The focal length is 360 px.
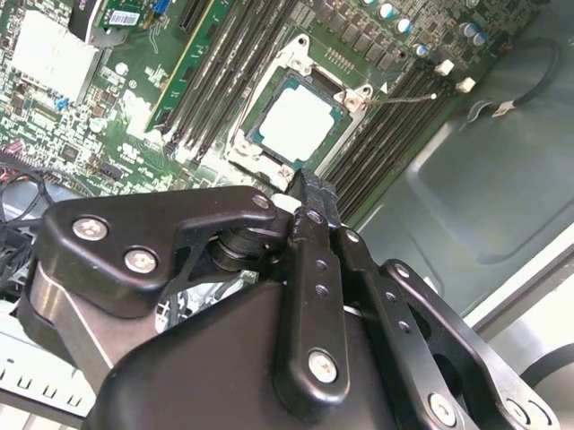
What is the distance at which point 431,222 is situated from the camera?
22.4 centimetres

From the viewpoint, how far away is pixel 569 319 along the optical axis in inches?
11.86

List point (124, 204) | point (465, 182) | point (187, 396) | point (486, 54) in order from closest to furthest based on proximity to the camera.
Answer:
point (187, 396), point (124, 204), point (465, 182), point (486, 54)

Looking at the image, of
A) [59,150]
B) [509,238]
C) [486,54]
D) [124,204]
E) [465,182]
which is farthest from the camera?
[59,150]

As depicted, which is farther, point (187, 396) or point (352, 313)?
point (352, 313)

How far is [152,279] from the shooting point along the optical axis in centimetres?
6.6

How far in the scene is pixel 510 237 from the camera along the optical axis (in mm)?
169

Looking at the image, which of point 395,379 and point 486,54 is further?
point 486,54

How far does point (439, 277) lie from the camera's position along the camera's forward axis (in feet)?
0.638

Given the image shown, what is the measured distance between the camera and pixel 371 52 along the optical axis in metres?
0.236

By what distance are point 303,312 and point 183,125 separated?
8.60 inches

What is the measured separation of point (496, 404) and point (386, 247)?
6.95 inches

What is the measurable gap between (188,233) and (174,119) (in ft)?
0.626

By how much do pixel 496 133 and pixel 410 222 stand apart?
0.076m

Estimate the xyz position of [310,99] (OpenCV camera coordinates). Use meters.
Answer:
(0.018, -0.079, 0.248)

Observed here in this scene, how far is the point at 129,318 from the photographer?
0.068 meters

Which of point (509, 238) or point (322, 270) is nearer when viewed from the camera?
point (322, 270)

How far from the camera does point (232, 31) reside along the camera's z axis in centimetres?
23.2

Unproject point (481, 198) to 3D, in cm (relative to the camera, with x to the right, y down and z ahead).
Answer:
(11.1, -0.8, 20.0)

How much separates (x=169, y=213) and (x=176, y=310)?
0.648 ft

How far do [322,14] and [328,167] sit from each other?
0.105 metres

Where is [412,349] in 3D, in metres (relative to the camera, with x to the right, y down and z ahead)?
(0.027, 0.030, 0.077)

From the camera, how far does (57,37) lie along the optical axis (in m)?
0.226
